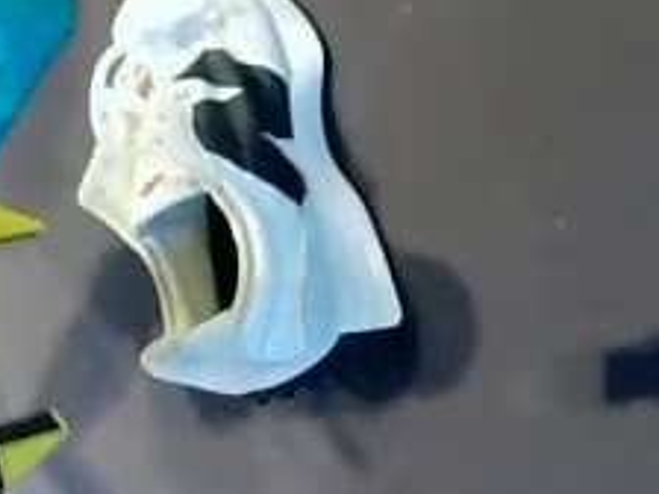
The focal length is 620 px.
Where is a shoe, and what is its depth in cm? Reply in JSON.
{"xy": [230, 192], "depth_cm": 27.1}
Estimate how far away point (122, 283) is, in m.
0.53
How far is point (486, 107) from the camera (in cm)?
25.1
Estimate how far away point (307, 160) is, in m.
0.31
